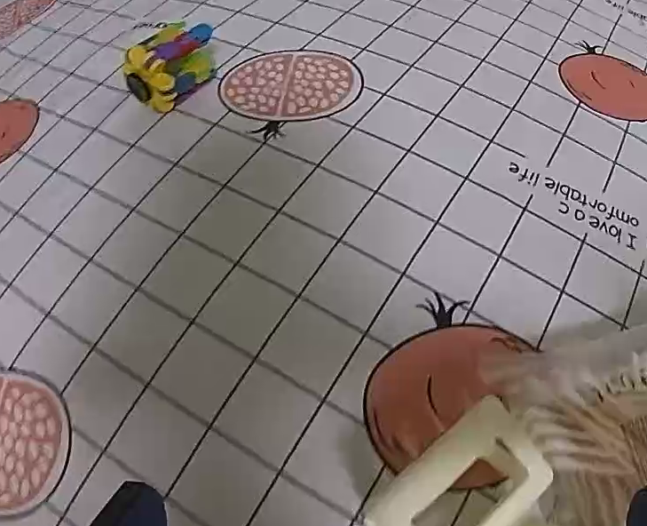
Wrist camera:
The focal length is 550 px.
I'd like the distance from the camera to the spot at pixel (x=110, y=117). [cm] 26.6
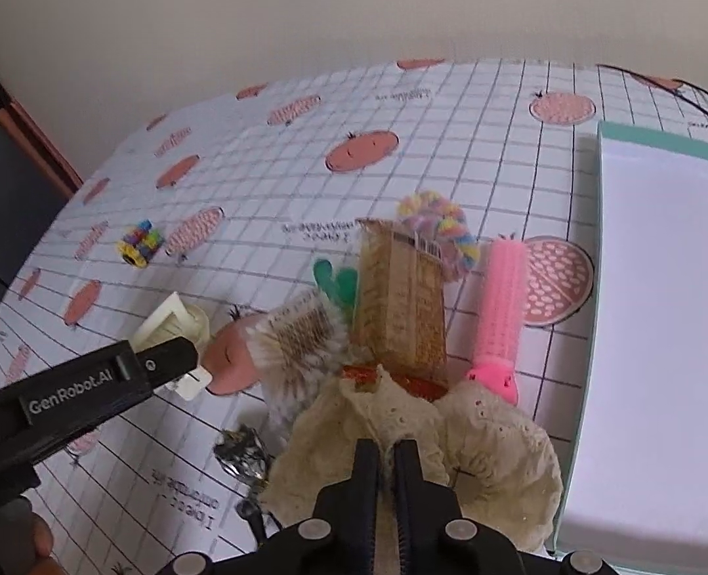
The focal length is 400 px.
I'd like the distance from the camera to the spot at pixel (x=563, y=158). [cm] 28.0
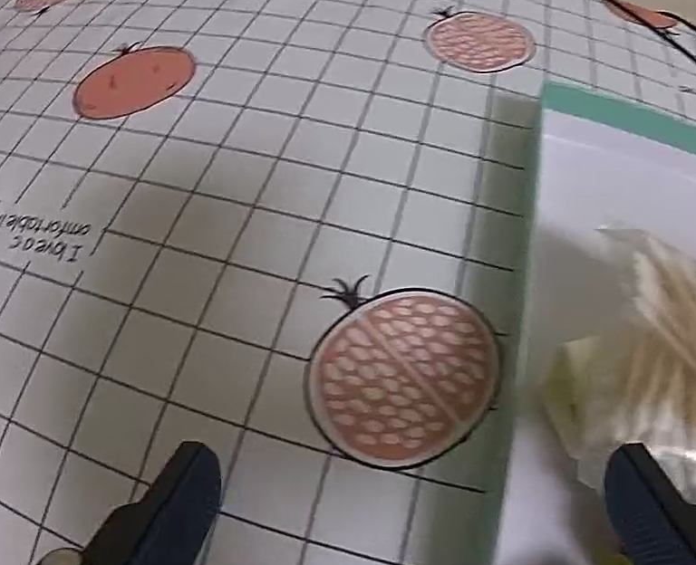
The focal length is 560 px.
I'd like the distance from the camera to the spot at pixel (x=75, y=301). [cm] 20.1
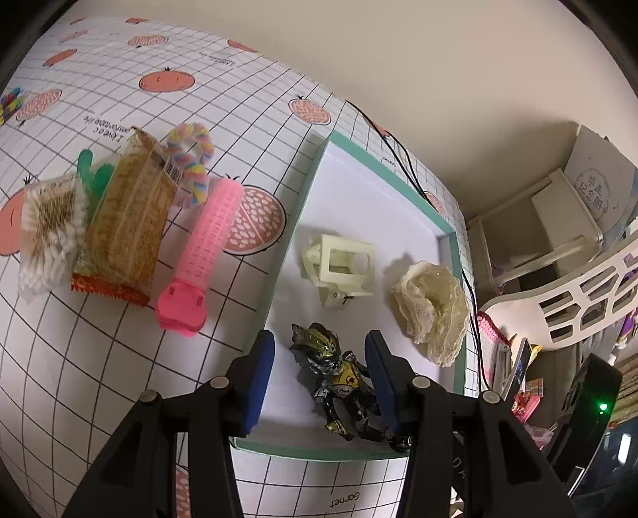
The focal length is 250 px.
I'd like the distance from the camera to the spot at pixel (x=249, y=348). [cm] 14.1
